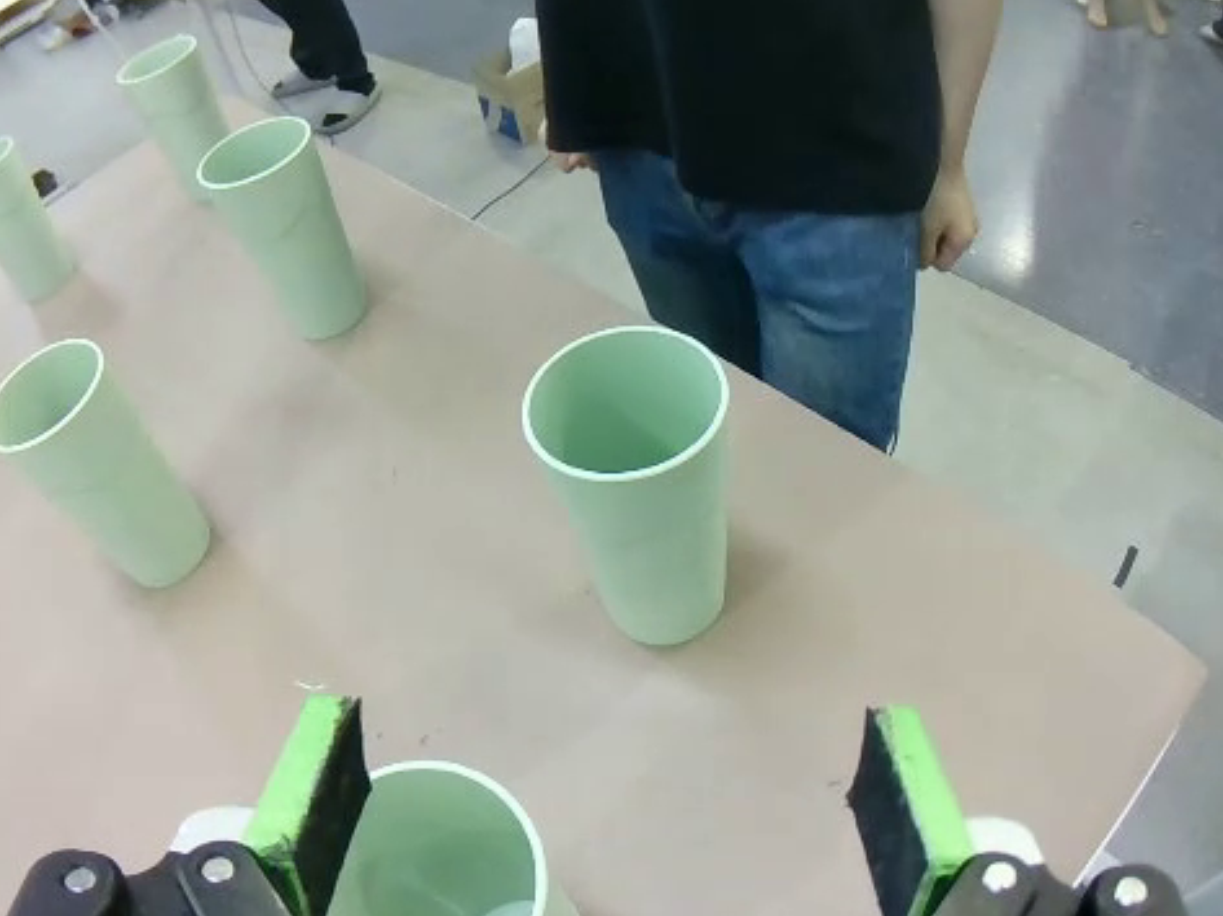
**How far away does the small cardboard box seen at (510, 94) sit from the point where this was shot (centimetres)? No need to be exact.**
That's 235 centimetres.

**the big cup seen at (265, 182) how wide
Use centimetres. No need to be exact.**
My estimate is 7 centimetres.

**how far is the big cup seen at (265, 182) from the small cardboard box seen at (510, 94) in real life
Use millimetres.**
About 1904 millimetres.

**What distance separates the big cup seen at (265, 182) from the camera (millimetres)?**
The big cup seen at (265, 182) sits about 602 millimetres away.

